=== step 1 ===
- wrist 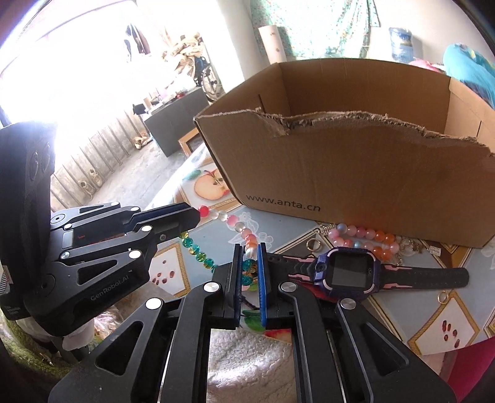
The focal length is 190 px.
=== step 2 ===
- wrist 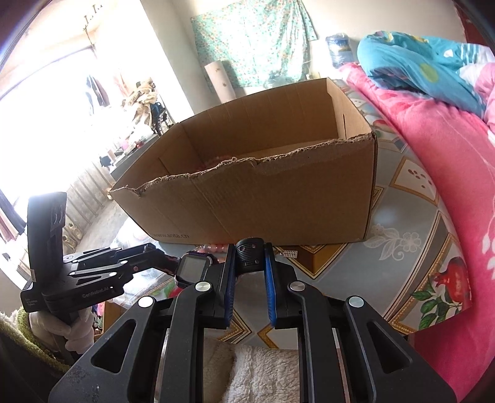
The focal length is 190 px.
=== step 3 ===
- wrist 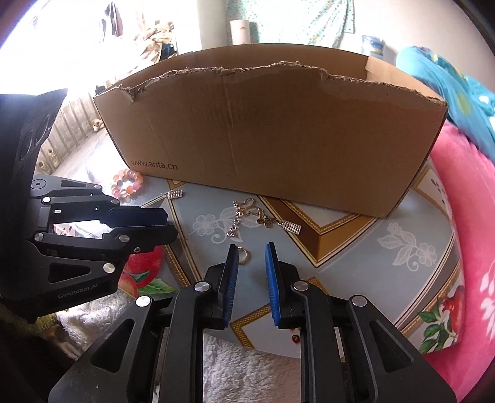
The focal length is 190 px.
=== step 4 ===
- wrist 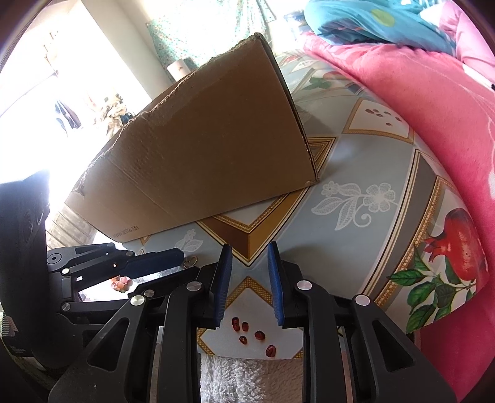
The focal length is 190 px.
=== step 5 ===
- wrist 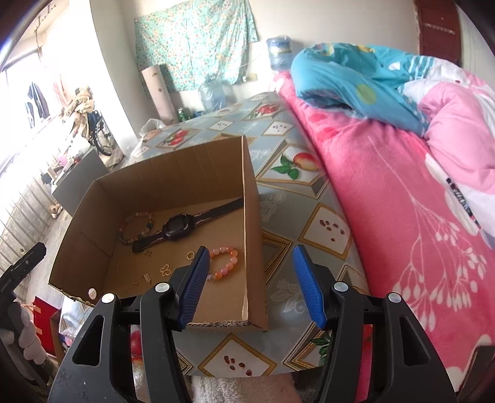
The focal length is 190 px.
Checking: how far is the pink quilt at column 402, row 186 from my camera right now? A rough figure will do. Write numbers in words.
twenty-two centimetres
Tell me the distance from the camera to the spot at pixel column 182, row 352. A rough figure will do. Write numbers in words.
seventeen centimetres
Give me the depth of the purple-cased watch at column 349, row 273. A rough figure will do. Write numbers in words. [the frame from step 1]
thirteen centimetres
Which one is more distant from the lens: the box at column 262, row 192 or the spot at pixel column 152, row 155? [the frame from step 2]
the spot at pixel column 152, row 155
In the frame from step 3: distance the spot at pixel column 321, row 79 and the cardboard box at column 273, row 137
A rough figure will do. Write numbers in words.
five centimetres
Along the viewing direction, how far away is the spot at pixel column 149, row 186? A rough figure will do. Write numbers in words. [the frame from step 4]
fourteen centimetres
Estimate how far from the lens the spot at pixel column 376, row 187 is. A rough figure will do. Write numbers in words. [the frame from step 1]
eleven centimetres
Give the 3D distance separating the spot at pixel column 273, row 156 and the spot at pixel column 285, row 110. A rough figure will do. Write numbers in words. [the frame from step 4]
three centimetres
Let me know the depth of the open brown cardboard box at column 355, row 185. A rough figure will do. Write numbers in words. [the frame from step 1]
twelve centimetres
